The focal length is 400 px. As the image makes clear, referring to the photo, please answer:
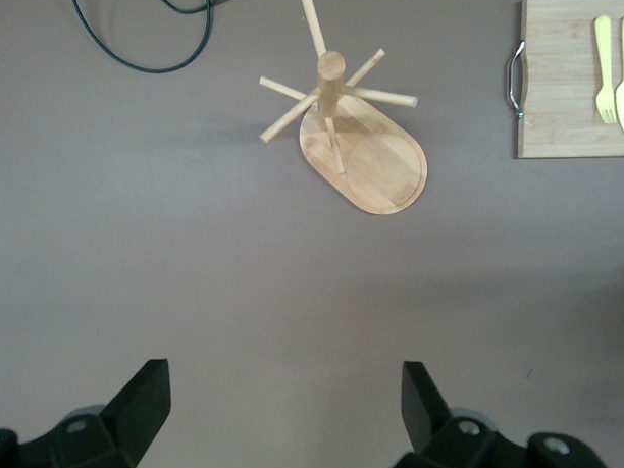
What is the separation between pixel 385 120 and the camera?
0.618 metres

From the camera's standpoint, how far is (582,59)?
59.9 centimetres

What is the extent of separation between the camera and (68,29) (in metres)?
0.620

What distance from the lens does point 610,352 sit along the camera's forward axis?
65.8 centimetres

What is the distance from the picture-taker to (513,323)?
25.80 inches

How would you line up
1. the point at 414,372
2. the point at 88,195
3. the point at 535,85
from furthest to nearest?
the point at 88,195 → the point at 535,85 → the point at 414,372

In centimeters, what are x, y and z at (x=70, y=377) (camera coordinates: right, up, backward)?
(-41.5, -24.8, -67.2)

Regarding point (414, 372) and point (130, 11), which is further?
point (130, 11)

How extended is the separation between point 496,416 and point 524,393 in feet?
0.205

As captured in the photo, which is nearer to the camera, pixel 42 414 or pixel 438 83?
pixel 438 83

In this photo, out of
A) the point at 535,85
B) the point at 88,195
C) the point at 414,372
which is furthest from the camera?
the point at 88,195

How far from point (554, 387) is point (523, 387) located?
5.2 cm

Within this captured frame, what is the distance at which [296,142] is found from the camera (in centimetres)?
63.3

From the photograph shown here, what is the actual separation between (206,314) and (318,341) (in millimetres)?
193

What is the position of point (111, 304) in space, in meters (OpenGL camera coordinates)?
(-0.337, -0.118, -0.659)

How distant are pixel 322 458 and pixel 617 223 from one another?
628 millimetres

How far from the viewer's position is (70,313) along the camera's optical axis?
661 mm

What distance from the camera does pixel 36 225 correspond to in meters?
0.648

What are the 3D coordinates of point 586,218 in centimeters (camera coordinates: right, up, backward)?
(44.6, 2.5, -63.8)

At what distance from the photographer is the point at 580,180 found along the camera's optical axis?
63.3 cm

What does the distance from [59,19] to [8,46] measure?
0.303 ft

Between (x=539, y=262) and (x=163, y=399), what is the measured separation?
0.658 metres

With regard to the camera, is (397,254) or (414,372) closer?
(414,372)
